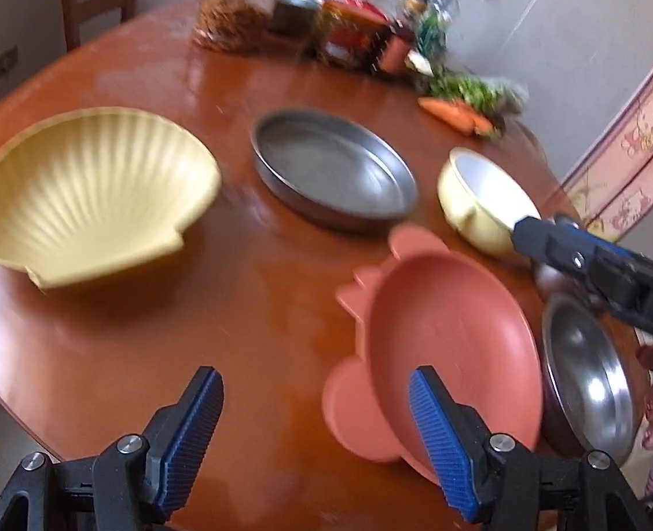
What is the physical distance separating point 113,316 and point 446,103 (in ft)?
1.695

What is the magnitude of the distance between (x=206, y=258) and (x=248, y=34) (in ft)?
1.132

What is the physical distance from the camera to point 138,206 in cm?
18.6

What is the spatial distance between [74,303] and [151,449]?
115mm

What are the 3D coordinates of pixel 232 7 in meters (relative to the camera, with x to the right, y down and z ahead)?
(-0.111, -0.314, 0.338)

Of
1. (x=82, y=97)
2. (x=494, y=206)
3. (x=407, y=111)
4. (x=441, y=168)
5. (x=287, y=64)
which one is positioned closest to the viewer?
(x=82, y=97)

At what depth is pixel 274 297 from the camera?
0.194 m

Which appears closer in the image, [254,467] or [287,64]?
[254,467]

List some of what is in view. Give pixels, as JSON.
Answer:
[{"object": "pale yellow handled bowl", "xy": [482, 199]}]

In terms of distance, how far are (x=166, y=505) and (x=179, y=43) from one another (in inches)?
19.06

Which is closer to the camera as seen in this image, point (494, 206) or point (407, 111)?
point (494, 206)

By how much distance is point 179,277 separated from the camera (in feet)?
0.584

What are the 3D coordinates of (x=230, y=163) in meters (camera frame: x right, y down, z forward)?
(-0.071, -0.076, 0.250)

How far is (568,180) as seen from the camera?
155.0cm

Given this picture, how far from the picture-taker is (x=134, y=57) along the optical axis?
0.311m

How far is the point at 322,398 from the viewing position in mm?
168

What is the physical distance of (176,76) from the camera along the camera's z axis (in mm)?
308

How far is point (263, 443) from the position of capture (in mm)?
143
